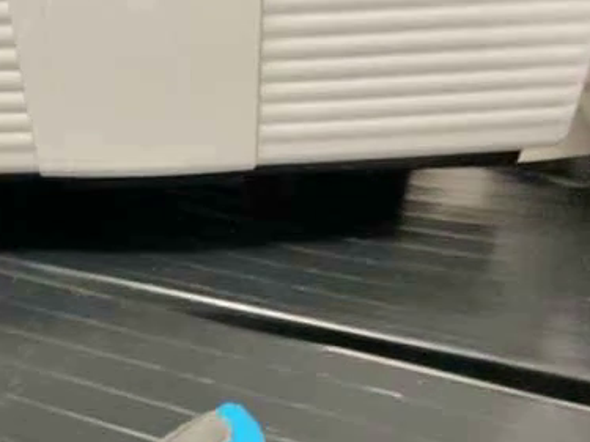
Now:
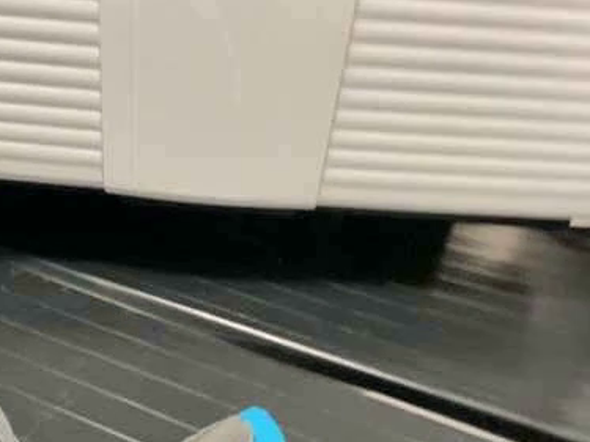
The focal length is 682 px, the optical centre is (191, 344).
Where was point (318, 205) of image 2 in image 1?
[258, 164]
